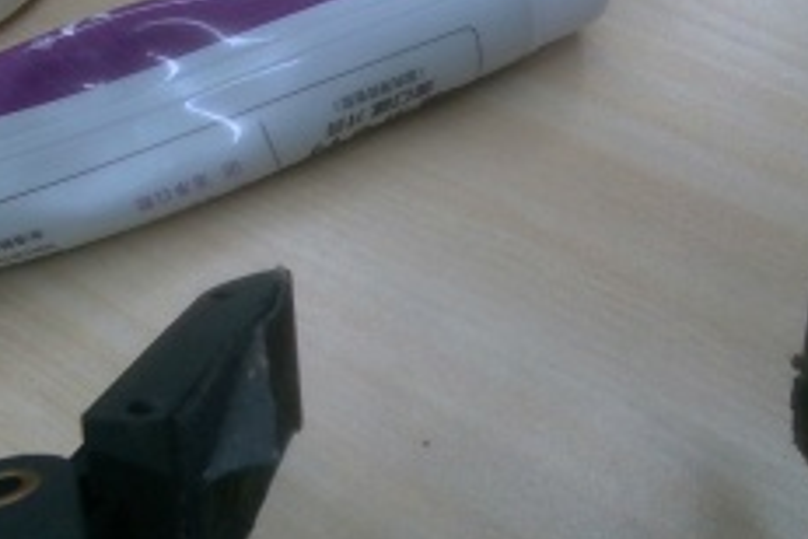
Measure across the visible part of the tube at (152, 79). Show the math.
Actual span ~ 3.6 cm
Opposite edges: (129, 8), (193, 200)
Span in pixels = sqrt((193 - 129)**2 + (200 - 8)**2) = 202 px
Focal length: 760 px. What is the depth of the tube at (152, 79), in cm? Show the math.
Distance = focal length * actual span / span in pixels = 760 * 3.6 / 202 = 13.5 cm
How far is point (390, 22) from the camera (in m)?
0.141
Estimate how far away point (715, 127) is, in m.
0.160
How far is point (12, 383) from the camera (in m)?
0.134
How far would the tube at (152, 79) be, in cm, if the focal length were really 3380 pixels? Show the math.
Distance = focal length * actual span / span in pixels = 3380 * 3.6 / 202 = 60.2 cm
